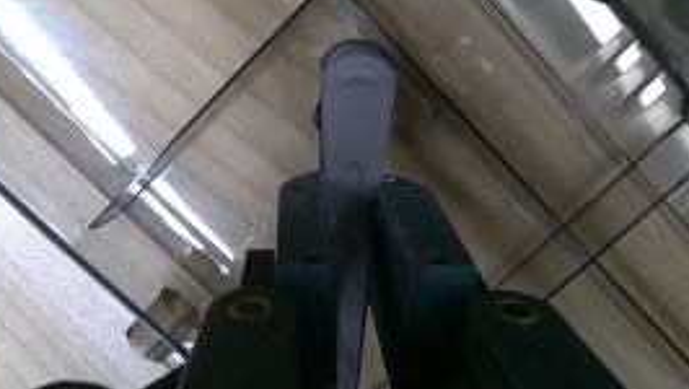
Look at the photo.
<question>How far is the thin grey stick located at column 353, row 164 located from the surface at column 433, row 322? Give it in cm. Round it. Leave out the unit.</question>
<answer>3</answer>
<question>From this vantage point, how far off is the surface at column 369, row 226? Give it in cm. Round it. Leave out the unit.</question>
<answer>10</answer>
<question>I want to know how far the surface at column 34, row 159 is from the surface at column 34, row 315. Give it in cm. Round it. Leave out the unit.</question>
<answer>4</answer>
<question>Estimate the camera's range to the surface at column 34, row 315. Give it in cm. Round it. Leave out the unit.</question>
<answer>12</answer>
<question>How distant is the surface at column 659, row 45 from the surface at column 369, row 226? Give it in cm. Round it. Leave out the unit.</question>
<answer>5</answer>
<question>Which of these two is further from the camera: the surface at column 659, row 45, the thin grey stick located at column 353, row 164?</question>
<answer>thin grey stick located at column 353, row 164</answer>
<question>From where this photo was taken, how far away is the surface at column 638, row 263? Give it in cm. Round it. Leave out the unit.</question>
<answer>13</answer>
